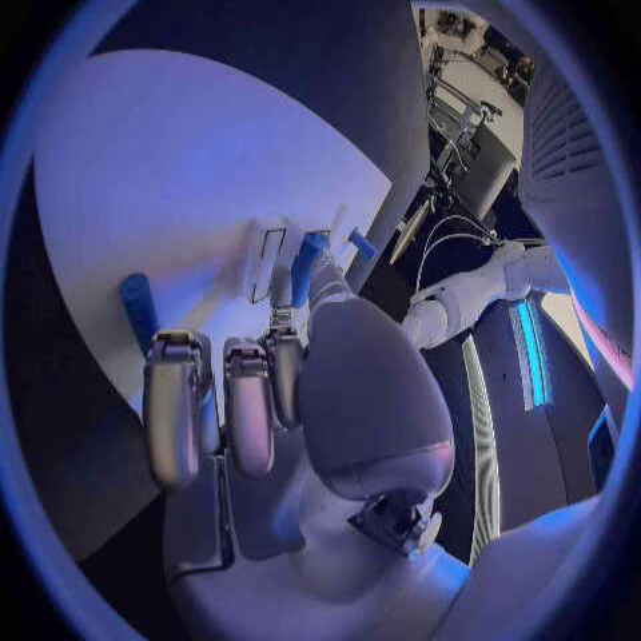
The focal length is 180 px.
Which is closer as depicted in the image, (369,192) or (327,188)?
(327,188)

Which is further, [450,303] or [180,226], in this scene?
[450,303]

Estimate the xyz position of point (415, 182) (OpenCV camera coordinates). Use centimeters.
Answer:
(30.0, -33.0, 42.7)

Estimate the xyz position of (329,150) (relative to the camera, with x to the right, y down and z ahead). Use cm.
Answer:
(1.1, -10.7, 11.7)

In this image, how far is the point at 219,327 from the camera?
0.141m

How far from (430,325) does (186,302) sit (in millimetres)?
403

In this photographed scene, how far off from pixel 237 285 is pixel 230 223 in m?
0.045

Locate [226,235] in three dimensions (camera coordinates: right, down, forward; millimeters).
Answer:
(-54, -41, 97)

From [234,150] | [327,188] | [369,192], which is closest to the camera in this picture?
[234,150]

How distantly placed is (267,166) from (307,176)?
0.040 metres

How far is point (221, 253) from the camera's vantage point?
0.101 meters

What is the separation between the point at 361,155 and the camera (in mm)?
152

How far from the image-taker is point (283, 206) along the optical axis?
0.121 m

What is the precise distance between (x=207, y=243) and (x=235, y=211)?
2.2cm

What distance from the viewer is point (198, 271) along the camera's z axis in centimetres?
9.4

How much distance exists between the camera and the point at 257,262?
0.390 ft

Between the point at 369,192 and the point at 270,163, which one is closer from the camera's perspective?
the point at 270,163

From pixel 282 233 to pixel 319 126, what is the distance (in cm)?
6.7

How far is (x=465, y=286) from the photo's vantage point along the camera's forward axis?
0.329 meters

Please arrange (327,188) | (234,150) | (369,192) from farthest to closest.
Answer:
(369,192) → (327,188) → (234,150)

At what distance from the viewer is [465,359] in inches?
96.93

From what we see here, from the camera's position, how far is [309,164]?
0.113m

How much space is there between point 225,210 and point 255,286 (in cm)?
5.4
